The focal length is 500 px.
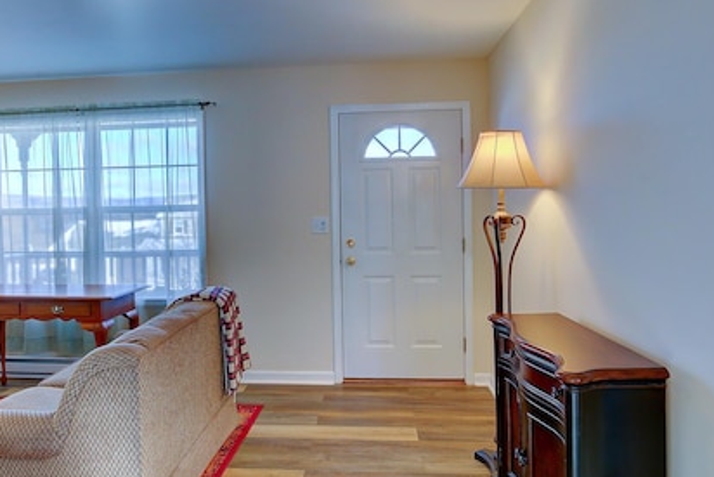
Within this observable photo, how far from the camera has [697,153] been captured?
1.36m

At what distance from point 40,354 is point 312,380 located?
6.89 feet

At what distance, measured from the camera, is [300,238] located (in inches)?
144

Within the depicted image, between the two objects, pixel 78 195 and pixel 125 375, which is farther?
pixel 78 195

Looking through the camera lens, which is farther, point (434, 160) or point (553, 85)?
point (434, 160)

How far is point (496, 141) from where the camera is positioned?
7.69ft

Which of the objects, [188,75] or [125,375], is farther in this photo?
[188,75]

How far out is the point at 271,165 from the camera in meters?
3.64

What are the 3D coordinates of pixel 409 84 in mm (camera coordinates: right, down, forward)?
(366, -1111, 3612)

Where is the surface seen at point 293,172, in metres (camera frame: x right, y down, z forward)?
(-0.48, -0.49, 3.64)

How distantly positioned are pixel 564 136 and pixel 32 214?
3670 mm

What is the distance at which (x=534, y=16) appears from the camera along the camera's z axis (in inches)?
101

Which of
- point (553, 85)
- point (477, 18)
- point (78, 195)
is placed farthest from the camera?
point (78, 195)

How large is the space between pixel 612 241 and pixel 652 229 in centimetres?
26

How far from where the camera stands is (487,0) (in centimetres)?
258

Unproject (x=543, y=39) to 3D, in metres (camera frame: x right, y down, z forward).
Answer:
(0.88, -0.96, 2.46)

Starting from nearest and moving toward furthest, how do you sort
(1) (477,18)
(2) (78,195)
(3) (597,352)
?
1. (3) (597,352)
2. (1) (477,18)
3. (2) (78,195)

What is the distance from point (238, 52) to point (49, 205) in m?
1.88

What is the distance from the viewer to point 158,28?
2715mm

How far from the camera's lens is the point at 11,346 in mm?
3646

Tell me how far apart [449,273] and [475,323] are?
403mm

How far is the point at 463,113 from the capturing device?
11.9 feet

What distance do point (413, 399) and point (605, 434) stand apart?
2.04 meters
